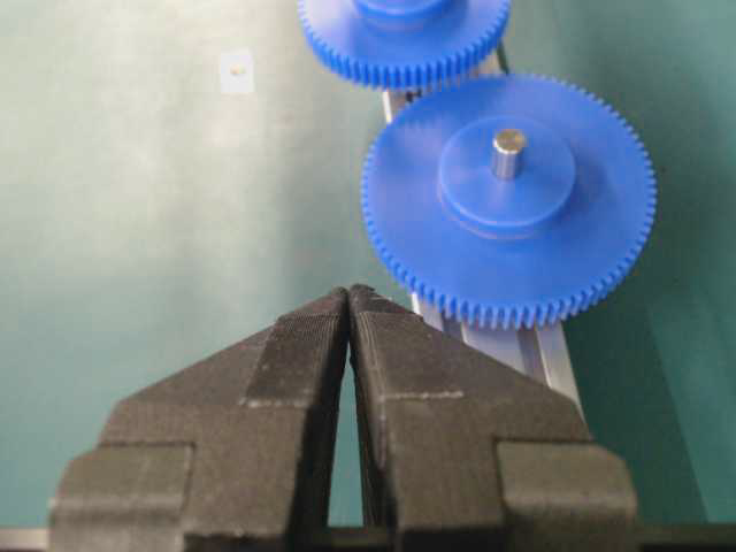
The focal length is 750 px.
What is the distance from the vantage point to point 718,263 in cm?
34.2

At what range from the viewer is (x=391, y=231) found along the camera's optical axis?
30.5 cm

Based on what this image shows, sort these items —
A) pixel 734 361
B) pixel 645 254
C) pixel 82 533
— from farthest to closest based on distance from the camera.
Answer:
pixel 645 254
pixel 734 361
pixel 82 533

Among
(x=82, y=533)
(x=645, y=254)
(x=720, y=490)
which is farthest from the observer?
(x=645, y=254)

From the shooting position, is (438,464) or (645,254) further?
(645,254)

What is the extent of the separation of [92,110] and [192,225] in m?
0.104

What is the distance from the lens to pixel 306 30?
344mm

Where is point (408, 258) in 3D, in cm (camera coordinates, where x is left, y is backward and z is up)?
(-1.8, -30.0, 1.2)

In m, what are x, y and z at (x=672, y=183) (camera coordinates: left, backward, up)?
(-0.150, -0.363, 0.050)

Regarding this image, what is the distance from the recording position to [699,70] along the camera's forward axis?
39.4 cm

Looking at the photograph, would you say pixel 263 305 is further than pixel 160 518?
Yes

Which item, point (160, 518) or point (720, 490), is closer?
point (160, 518)

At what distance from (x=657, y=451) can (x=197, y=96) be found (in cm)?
29.8

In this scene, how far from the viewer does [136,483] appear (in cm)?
7.2

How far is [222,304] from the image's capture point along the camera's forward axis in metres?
0.355

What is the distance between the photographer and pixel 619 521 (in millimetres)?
72

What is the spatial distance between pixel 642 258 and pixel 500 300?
9.7 centimetres

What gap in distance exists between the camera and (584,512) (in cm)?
7.2

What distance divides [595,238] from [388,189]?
8.6 centimetres

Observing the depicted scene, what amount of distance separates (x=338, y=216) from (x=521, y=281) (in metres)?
0.114

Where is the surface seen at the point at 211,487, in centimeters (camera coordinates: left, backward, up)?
(1.5, -7.2, -1.9)

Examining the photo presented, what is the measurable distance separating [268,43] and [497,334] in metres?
0.231

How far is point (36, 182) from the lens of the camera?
0.401 metres
